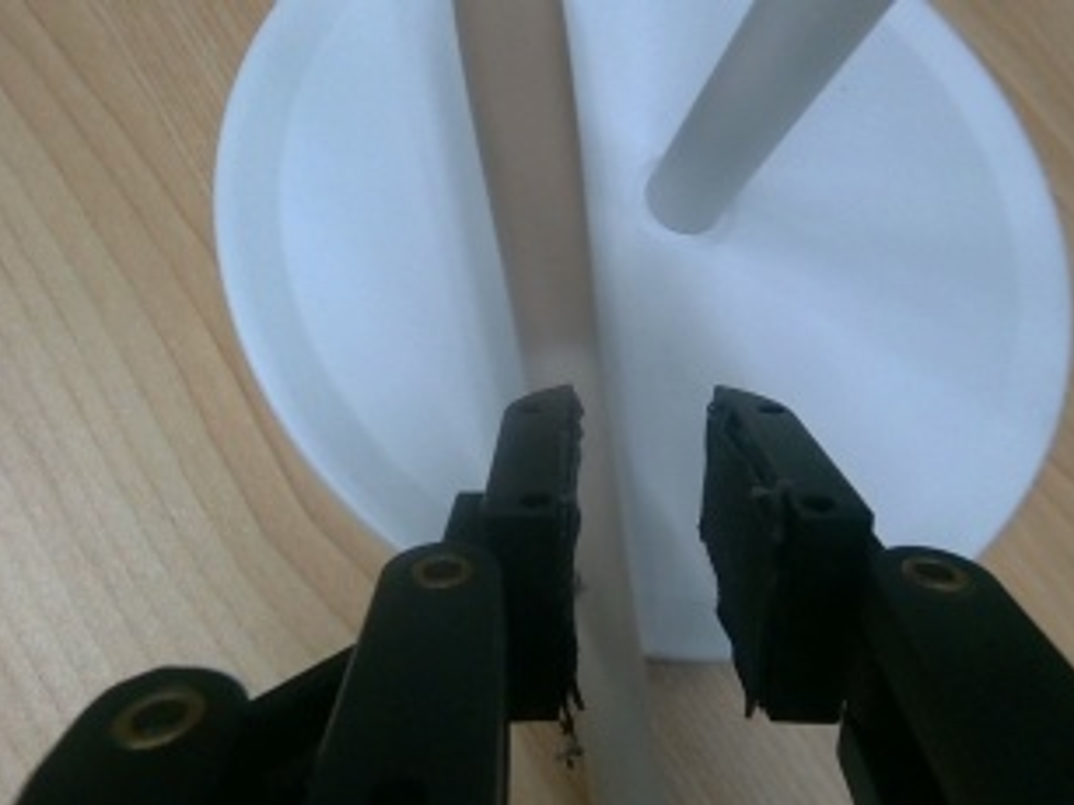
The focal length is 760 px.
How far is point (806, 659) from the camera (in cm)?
7.8
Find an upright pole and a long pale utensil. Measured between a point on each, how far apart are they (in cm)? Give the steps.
Upright pole: pixel (764, 106), depth ≈ 13.8 cm
Long pale utensil: pixel (533, 225), depth ≈ 16.3 cm
Offset in the image plane ≈ 4.6 cm
Depth offset = 16.3 − 13.8 = 2.5 cm
Total distance = √(offset in the image plane² + depth offset²) = √(4.6² + 2.5²) = 5.2 cm
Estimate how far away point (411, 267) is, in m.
0.17
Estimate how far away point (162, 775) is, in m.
0.05
